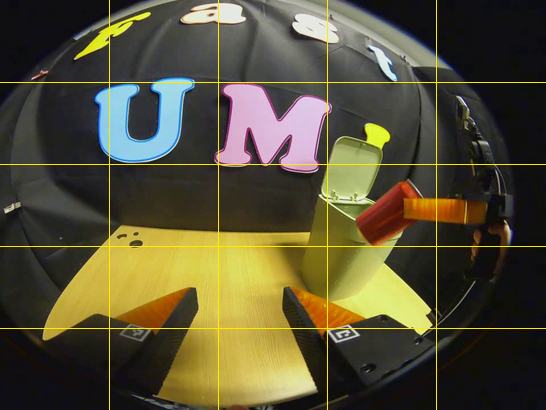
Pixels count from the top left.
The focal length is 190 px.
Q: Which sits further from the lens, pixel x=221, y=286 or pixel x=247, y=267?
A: pixel x=247, y=267
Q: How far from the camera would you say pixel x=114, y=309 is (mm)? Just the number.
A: 239
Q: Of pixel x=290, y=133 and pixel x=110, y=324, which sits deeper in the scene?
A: pixel x=290, y=133
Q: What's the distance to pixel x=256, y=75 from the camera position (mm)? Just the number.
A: 399
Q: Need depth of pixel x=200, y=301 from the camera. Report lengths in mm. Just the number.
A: 370
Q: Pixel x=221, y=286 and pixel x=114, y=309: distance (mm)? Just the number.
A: 305
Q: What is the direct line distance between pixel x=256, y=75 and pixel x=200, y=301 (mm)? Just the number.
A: 716
